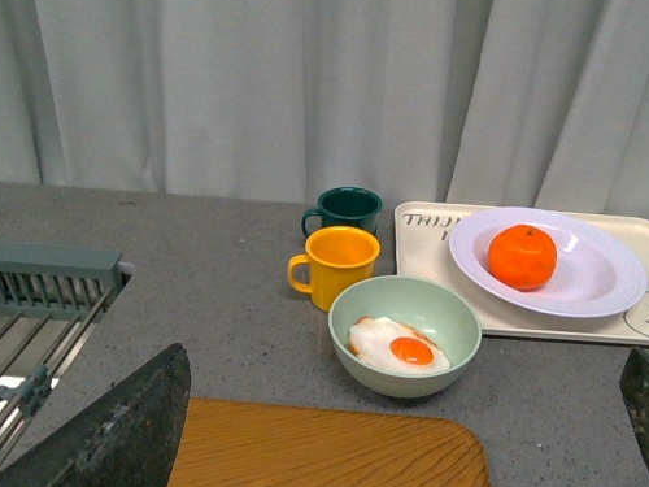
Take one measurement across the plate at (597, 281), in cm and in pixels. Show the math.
Physical span ≈ 22.4 cm
Edges: (452, 230), (643, 294)
Span in the image = √((643 − 452)² + (294 − 230)²) = 201 px
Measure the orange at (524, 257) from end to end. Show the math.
Physical span ≈ 7.2 cm
Edges: (488, 257), (556, 257)
Span in the image = 556 − 488 = 68 px
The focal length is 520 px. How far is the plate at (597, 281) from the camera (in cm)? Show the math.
Distance from the camera = focal length × physical span ÷ span in the image = 520 × 22.4 ÷ 201 = 58.0 cm
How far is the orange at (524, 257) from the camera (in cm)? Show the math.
Distance from the camera = focal length × physical span ÷ span in the image = 520 × 7.2 ÷ 68 = 55.1 cm
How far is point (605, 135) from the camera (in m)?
0.661
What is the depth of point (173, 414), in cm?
9.0
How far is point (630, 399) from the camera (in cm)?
9.5
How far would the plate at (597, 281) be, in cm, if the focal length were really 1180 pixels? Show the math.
Distance from the camera = focal length × physical span ÷ span in the image = 1180 × 22.4 ÷ 201 = 131.5 cm
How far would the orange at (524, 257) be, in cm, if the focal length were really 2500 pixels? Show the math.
Distance from the camera = focal length × physical span ÷ span in the image = 2500 × 7.2 ÷ 68 = 264.7 cm
